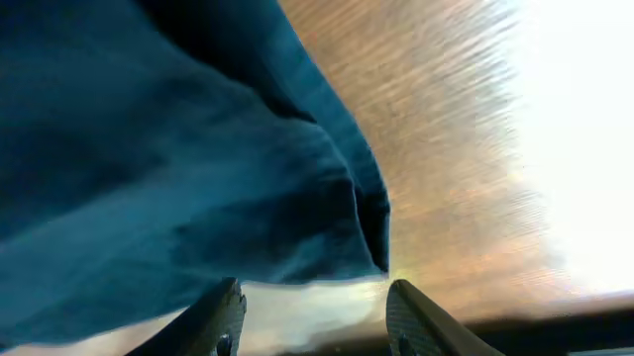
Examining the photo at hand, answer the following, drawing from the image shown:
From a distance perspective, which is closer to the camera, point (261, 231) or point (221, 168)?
point (221, 168)

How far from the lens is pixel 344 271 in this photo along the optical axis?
162 mm

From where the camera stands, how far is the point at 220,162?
127mm

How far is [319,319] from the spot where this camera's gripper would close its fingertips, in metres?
0.151

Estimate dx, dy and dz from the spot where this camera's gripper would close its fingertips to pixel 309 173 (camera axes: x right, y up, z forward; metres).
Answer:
(-0.002, 0.036, 0.034)

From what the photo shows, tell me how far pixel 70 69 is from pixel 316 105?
0.274ft

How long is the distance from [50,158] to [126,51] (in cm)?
6.9

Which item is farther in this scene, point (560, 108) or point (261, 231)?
point (261, 231)

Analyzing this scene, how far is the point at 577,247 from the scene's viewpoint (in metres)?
0.144

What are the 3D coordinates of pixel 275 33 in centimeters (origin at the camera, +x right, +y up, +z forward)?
(-1.1, 4.2, 9.3)

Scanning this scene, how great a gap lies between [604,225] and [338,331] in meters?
0.177

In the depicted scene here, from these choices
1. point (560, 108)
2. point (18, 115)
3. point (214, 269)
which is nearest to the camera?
point (560, 108)

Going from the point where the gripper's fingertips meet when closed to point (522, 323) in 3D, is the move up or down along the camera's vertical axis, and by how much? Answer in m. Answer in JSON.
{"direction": "down", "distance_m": 0.058}

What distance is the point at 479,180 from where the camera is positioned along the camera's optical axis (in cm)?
12.3

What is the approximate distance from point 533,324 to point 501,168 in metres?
0.144

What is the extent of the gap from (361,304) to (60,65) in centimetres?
19.3

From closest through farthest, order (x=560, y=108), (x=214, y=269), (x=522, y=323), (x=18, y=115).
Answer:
(x=560, y=108) → (x=18, y=115) → (x=214, y=269) → (x=522, y=323)

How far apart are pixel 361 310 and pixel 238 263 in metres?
0.092

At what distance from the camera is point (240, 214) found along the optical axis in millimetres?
152

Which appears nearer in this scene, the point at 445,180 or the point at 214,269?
the point at 445,180

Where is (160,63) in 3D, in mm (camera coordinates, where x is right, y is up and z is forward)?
(-49, 36, 102)

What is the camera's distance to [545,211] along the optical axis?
0.131 m

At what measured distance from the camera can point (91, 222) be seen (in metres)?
0.155

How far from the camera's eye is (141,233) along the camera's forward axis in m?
0.164

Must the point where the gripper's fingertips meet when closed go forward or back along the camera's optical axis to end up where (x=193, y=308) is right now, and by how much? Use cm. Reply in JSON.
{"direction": "back", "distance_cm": 2.3}

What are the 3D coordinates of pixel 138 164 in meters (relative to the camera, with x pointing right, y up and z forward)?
(-0.072, 0.005, 0.130)

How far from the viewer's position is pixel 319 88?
104mm
